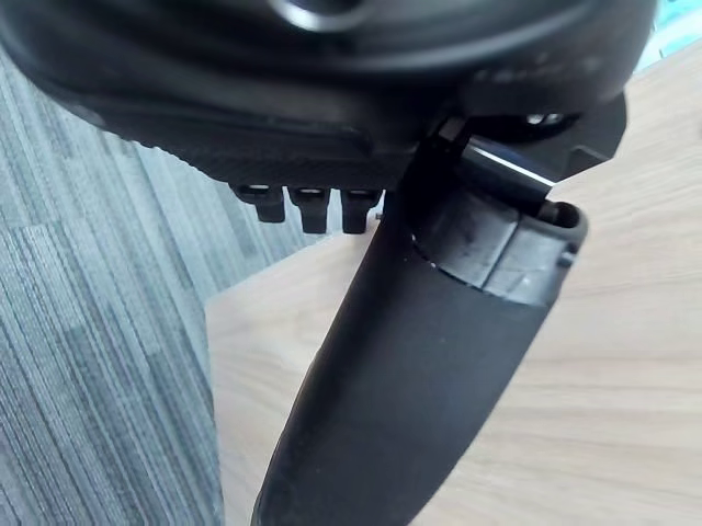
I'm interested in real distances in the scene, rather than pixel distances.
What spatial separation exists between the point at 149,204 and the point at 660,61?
2.192 ft

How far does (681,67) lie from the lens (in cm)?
8.4

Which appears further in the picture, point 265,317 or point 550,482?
point 265,317

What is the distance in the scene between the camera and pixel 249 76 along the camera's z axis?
0.042 m

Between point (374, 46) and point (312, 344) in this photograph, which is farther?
point (312, 344)

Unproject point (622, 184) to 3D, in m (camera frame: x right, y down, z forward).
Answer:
(0.088, -0.032, 0.111)

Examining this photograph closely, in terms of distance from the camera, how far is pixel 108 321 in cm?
50.8

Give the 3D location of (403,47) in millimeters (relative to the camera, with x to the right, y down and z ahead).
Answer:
(5, -27, 39)

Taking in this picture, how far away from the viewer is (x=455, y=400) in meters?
0.050

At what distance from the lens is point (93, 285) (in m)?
0.505

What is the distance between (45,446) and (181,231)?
0.365 meters

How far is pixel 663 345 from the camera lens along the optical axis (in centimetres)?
11.1

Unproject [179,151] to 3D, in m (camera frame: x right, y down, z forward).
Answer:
(-0.036, -0.025, 0.064)

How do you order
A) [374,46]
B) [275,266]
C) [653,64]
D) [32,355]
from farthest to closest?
1. [32,355]
2. [275,266]
3. [653,64]
4. [374,46]

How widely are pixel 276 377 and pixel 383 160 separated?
269mm

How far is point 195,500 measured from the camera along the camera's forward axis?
532 mm

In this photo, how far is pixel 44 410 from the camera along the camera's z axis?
0.445 meters

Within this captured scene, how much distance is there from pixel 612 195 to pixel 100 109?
0.467 feet

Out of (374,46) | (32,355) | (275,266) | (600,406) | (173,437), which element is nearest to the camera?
(374,46)

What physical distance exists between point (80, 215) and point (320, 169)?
0.620 m

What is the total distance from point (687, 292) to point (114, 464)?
2.154 ft

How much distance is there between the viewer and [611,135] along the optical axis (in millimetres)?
60

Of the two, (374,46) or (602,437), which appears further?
(602,437)
